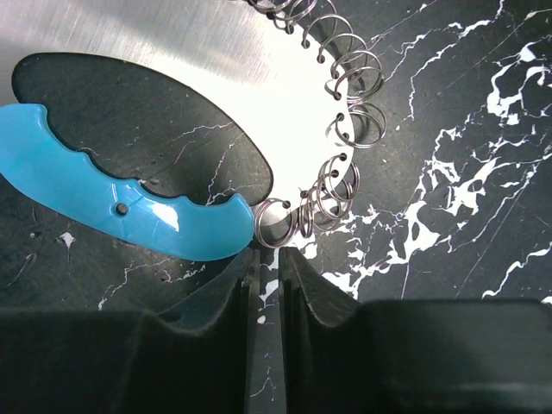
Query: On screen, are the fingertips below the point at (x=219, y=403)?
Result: no
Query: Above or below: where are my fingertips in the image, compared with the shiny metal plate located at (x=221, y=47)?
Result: below
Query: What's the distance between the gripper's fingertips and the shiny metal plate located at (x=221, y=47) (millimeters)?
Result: 90
